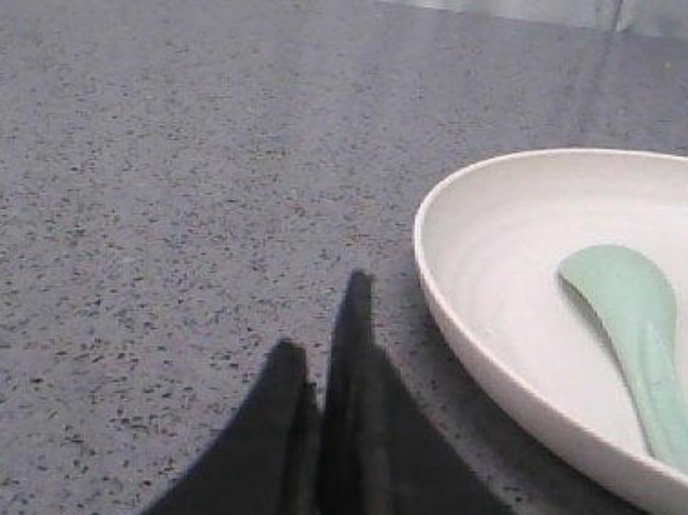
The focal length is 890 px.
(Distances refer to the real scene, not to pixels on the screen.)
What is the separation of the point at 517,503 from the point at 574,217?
165 mm

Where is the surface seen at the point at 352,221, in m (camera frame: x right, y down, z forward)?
(0.003, -0.015, 0.363)

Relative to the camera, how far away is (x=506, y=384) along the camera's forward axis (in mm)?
238

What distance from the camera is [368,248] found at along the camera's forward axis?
0.34 meters

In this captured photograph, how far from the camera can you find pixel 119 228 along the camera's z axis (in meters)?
0.33

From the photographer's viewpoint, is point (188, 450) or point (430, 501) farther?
point (188, 450)

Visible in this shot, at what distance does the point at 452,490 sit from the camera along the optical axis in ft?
0.28

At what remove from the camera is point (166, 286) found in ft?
0.99

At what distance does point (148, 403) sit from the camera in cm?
24.7

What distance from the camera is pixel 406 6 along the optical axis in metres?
0.75

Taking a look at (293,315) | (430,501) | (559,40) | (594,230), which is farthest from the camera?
(559,40)

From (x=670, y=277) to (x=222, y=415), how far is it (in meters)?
0.19

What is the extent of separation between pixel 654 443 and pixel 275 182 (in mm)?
193

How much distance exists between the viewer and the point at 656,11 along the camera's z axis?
0.75 m

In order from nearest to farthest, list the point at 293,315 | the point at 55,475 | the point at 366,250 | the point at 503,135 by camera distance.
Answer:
the point at 55,475
the point at 293,315
the point at 366,250
the point at 503,135

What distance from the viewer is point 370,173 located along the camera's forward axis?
0.41 meters

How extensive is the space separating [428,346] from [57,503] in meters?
0.12

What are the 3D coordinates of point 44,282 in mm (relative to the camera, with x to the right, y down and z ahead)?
(-98, 8, 294)

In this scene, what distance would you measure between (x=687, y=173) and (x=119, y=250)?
241 millimetres

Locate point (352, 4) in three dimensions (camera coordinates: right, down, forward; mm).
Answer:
(7, -210, 731)

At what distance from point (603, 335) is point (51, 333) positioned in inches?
7.08

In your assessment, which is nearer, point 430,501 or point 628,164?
point 430,501

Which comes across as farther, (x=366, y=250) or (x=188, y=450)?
(x=366, y=250)
